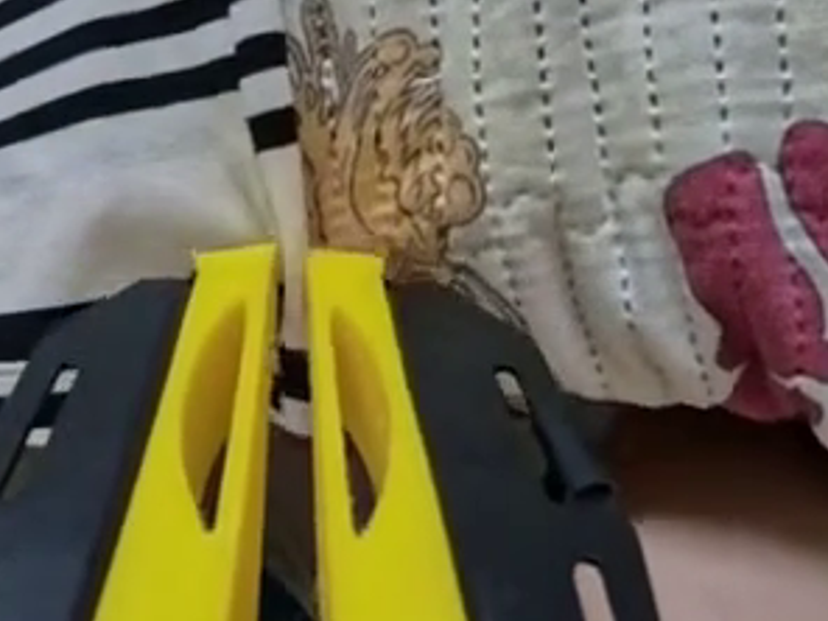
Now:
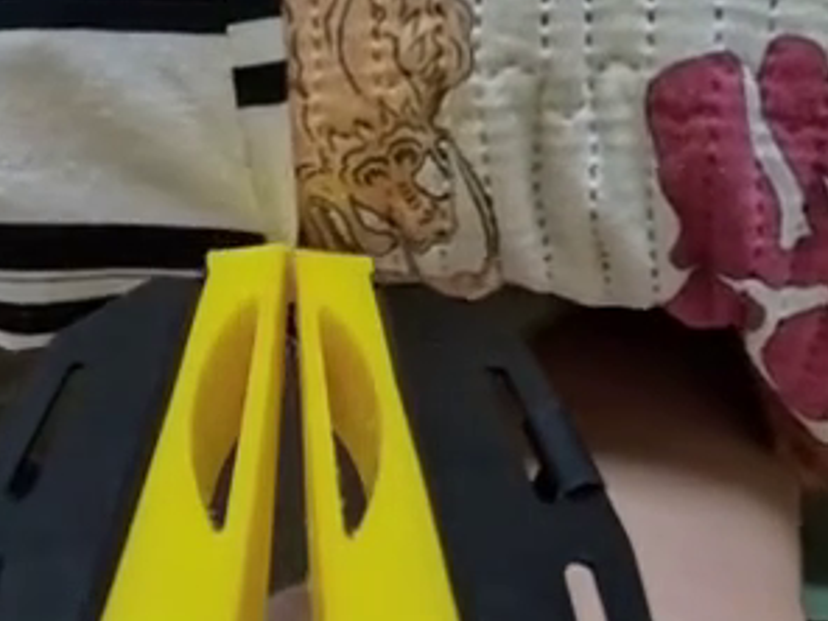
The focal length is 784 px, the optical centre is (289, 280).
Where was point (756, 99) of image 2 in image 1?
[780, 192]
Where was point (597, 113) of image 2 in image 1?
[620, 225]
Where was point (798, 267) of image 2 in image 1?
out of view
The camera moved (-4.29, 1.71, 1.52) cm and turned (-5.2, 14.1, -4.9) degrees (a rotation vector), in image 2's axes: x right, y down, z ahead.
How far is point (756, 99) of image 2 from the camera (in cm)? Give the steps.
Match in image 1: (780, 192)
Lens distortion: too large to triangulate
Depth by eye ≈ 17.8 cm
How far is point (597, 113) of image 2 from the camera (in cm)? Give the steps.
Match in image 1: (620, 225)
Lens distortion: too large to triangulate
Depth by eye ≈ 19.9 cm
